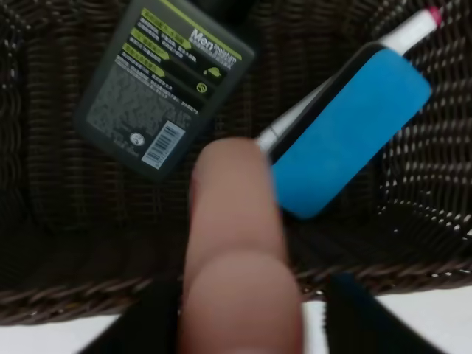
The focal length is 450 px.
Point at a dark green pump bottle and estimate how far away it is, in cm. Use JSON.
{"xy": [163, 82], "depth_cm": 21.1}
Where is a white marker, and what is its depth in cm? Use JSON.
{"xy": [413, 22], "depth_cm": 25.6}
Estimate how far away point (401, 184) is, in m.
0.290
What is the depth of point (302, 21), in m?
0.297
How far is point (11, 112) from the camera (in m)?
0.270
